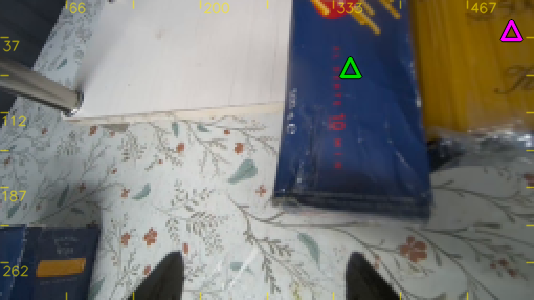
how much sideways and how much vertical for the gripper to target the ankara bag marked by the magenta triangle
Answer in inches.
4.6 inches right, 3.0 inches up
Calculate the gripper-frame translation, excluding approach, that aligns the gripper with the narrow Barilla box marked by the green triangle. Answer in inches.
1.7 inches right, 2.3 inches up
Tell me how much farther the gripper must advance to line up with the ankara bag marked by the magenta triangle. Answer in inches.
2.2 inches
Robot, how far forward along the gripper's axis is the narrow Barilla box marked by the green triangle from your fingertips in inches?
2.3 inches
